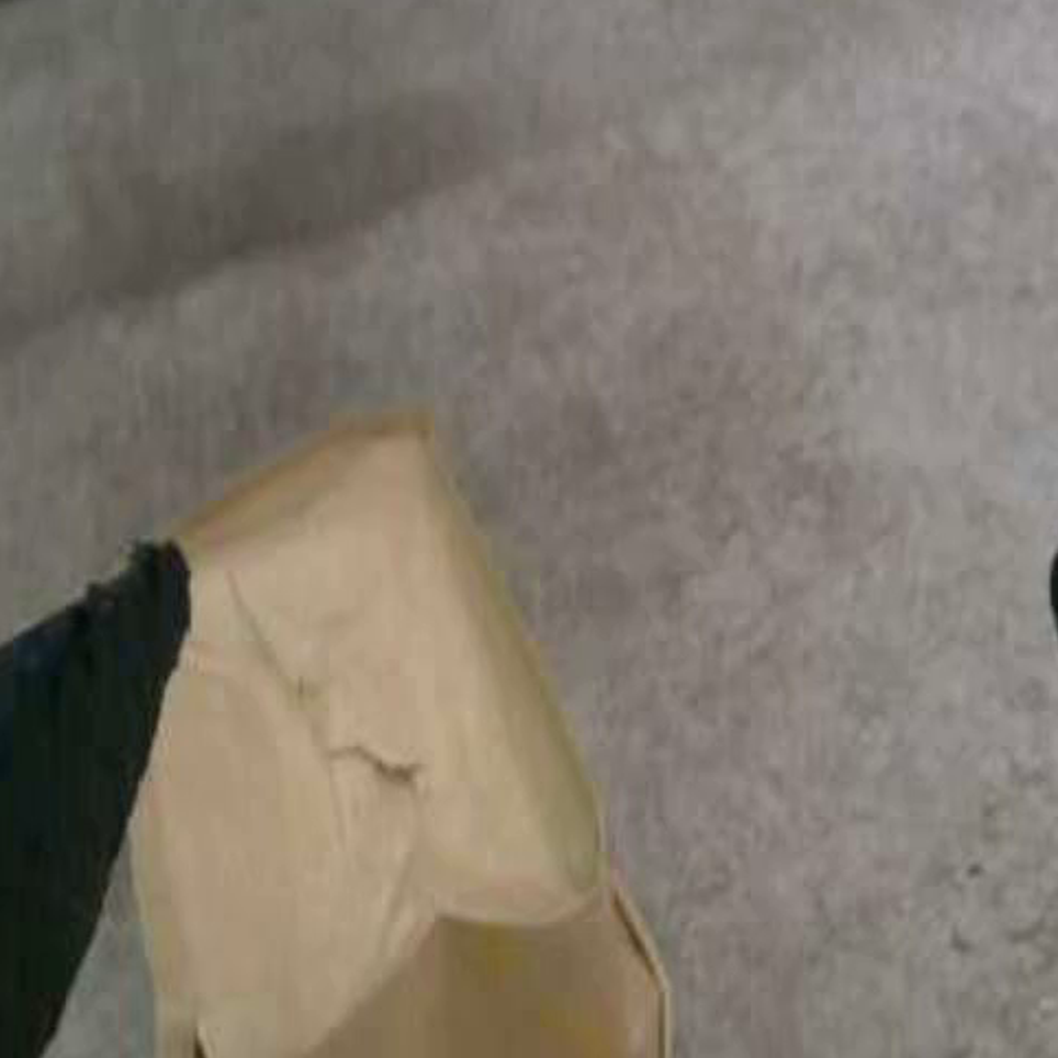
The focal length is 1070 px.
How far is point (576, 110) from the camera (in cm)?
52.3
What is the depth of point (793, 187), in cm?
46.3
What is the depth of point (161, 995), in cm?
20.2
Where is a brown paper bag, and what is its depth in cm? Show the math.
Pixel: (411, 980)
Endpoints: (149, 960), (591, 788)
Span in pixels = √((591 - 149)² + (960 - 788)²) = 474 px
Actual span ≈ 9.6 cm
Distance = focal length · actual span / span in pixels = 1070 · 9.6 / 474 = 21.7 cm
